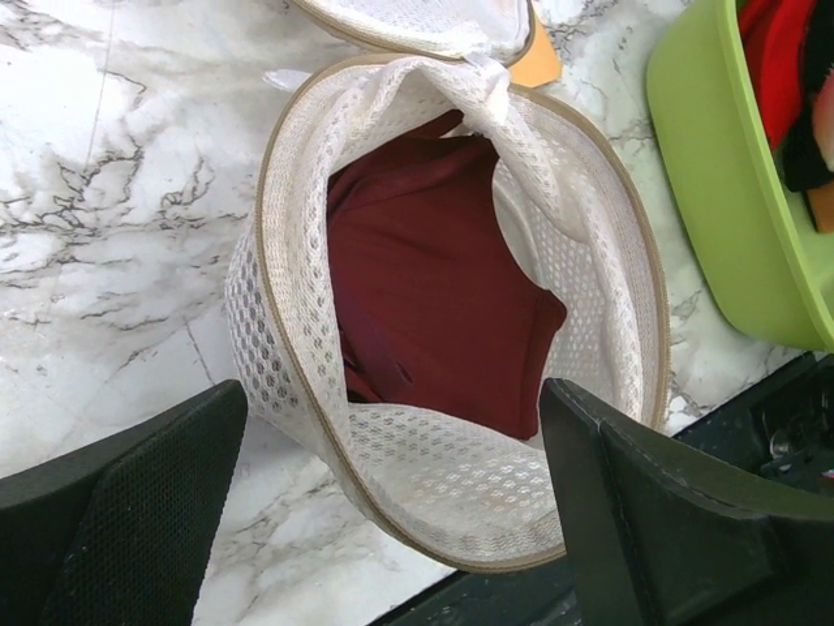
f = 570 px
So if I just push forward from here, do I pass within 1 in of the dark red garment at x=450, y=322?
No.
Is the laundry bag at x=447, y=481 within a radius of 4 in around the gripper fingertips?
Yes.
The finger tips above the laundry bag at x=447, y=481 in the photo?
Yes.
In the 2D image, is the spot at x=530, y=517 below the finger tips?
Yes.
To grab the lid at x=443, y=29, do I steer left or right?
right
